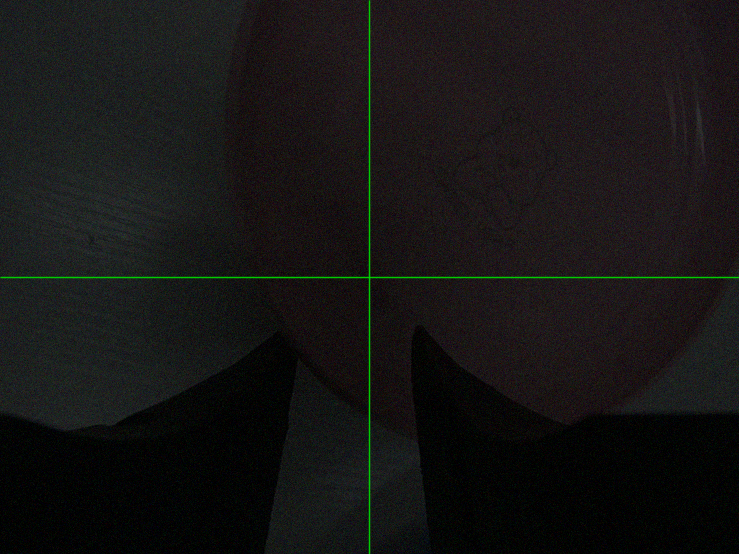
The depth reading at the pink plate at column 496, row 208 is 15.7 centimeters.
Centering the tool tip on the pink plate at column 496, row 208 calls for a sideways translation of 5.0 centimeters to the right.
